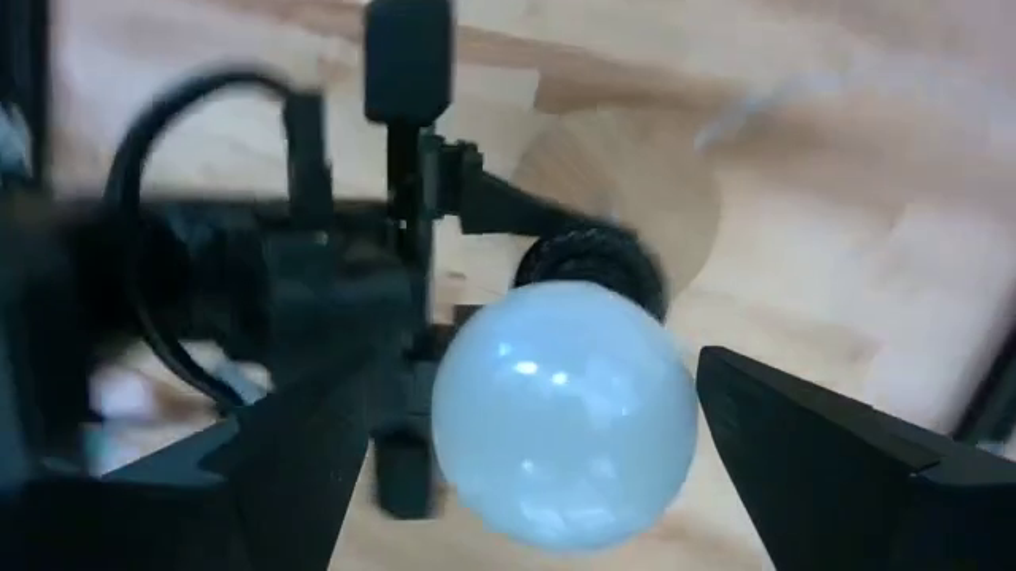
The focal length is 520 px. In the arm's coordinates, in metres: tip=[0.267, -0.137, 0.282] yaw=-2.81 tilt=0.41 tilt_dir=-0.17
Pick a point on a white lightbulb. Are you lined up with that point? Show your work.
White lightbulb: pixel (565, 414)
Spot straight below the gripper: (554, 371)
Gap right in the picture ≈ 0.005 m
Gap up in the picture ≈ -0.003 m
Picture right, in the arm's axes = (cos(yaw), sin(yaw)) = (cos(-2.81), sin(-2.81)) = (-0.946, -0.326)
Picture up, in the arm's axes = (-sin(yaw), cos(yaw)) = (0.326, -0.946)
Move = gap right · picture right + gap up · picture up = 0.005 · (-0.946, -0.326) + (-0.003) · (0.326, -0.946) = (-0.006, 0.001) m
Target = tip + move = (0.267, -0.137) + (-0.006, 0.001) = (0.261, -0.136) m
Length of the move = √((-0.006)² + 0.001²) = 0.006 m
Lined up (within 0.02 m)? 0.006 < 0.02, so yes
